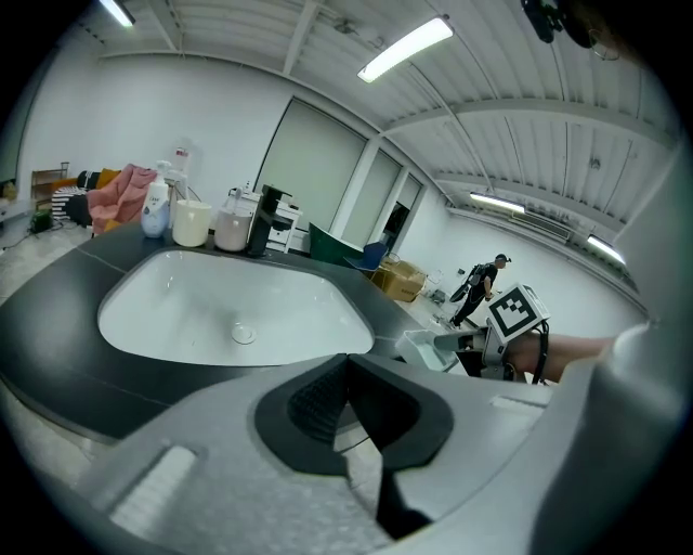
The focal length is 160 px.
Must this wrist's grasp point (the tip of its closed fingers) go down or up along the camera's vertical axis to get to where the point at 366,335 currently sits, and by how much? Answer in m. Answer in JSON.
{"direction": "down", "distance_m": 0.059}

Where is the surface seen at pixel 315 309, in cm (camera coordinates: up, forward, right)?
(-8.9, 42.6, -7.9)

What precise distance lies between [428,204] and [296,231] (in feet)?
11.639

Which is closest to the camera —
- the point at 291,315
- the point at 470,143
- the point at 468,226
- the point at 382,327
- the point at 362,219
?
the point at 382,327

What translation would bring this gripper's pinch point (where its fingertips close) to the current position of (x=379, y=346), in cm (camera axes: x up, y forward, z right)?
(-7.0, 16.1, 5.2)

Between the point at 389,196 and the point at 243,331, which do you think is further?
the point at 389,196

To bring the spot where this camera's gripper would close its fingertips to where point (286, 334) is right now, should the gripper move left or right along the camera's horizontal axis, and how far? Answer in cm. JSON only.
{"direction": "left", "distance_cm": 15.4}

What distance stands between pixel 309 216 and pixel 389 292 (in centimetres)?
205.0

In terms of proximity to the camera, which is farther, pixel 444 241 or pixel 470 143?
pixel 444 241

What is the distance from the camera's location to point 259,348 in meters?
0.326

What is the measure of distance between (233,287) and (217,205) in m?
2.645

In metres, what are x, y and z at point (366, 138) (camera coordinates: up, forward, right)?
(2.711, 2.632, 0.419)

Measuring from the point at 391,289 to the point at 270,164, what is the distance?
2.973 metres

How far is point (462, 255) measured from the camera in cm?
421.6

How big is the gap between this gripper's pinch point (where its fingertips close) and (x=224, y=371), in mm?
139

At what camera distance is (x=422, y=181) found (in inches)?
139.72

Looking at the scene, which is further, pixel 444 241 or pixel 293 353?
pixel 444 241

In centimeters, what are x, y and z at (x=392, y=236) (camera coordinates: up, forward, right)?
(108.9, 434.7, 130.6)

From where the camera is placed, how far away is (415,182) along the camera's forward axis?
12.057 feet

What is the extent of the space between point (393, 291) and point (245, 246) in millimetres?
2758

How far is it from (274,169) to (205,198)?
1192mm

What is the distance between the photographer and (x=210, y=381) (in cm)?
11.3

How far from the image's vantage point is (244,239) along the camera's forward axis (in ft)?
1.196

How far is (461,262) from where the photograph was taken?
422.8 centimetres

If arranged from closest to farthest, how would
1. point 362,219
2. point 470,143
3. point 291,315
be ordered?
point 291,315
point 470,143
point 362,219

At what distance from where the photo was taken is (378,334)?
0.303 m

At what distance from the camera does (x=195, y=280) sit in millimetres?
294
